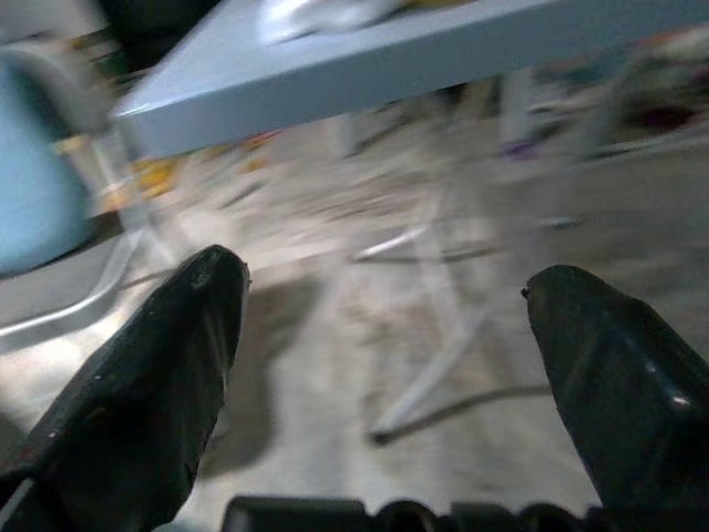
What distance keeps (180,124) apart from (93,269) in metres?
0.58

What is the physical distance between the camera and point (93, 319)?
714 mm

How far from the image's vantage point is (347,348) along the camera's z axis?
1020 mm

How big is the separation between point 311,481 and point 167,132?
0.72 meters

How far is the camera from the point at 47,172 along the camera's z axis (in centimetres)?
80.7

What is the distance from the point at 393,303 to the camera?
1083 mm

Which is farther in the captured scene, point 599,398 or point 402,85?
point 402,85

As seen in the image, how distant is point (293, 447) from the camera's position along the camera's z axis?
0.88m

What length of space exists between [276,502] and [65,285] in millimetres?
872

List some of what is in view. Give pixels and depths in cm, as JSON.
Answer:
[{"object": "grey floor", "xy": [365, 299], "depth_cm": 111.3}]

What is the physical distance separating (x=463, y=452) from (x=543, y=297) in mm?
809

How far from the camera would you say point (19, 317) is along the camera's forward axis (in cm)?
71.8

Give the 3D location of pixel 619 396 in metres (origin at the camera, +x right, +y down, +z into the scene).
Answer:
(0.042, 0.021, 0.070)

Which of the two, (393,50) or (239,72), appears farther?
(239,72)

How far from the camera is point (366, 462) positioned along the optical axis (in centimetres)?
83.4

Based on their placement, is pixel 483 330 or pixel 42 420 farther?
pixel 483 330

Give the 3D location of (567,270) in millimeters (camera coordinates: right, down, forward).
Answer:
(46, 2, 95)

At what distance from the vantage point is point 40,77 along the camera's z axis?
81.2 cm
